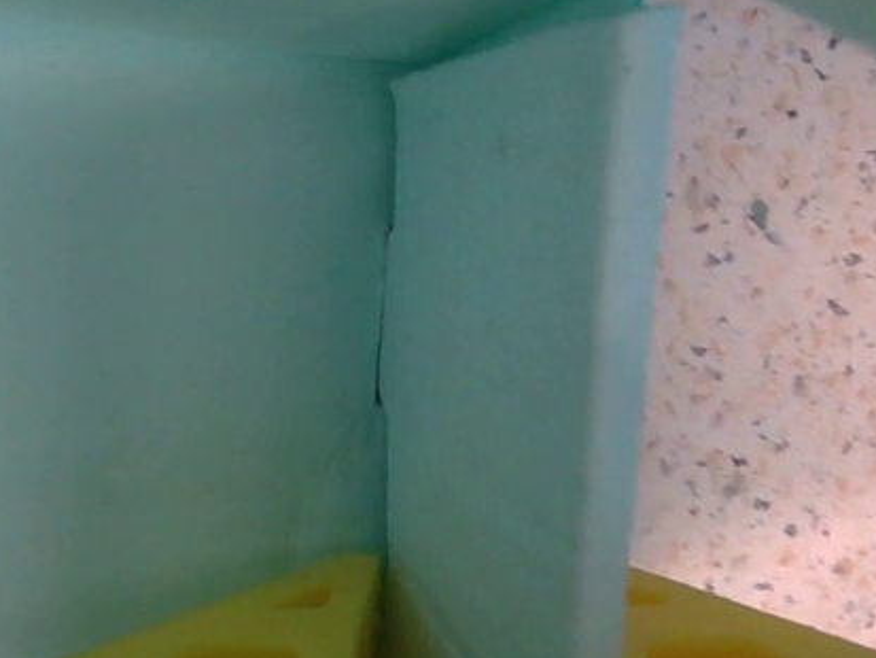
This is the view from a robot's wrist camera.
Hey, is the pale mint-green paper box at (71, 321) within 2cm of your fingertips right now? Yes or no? no
